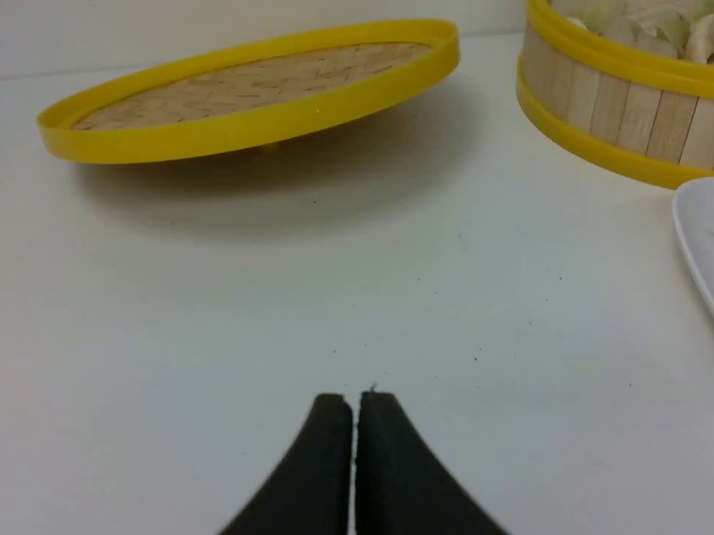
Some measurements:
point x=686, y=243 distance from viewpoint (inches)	12
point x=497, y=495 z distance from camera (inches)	9
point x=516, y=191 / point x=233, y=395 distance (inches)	8
